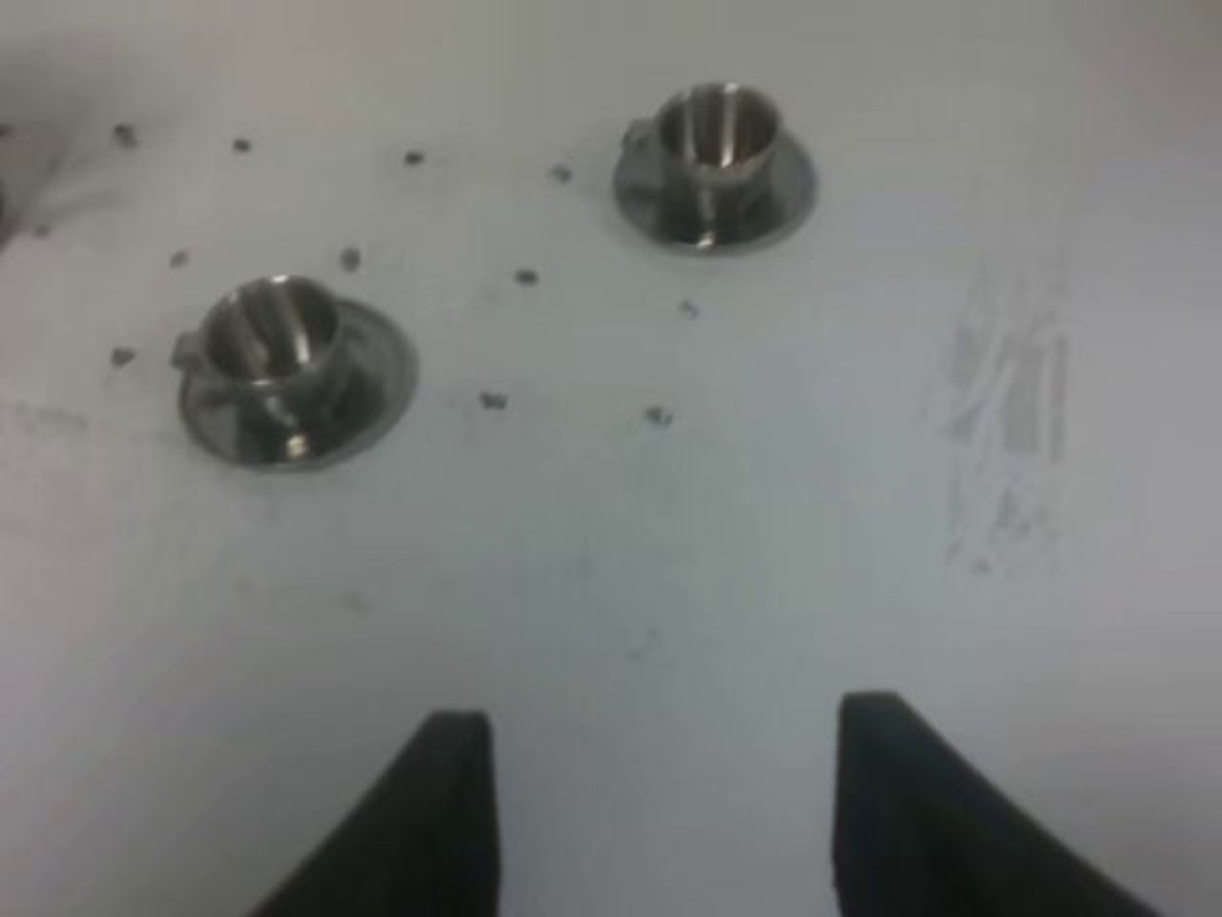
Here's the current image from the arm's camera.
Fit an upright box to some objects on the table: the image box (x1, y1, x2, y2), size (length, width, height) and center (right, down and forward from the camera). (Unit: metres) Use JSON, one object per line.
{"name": "metal saucer", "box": [613, 126, 817, 254], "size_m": [0.096, 0.065, 0.018], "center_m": [0.049, -0.125, 0.547]}

